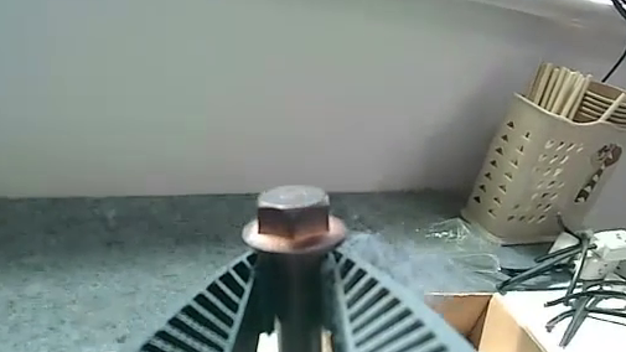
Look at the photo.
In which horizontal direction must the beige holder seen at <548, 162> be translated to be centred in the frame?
Left

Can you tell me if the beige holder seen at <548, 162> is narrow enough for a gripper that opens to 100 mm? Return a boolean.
False

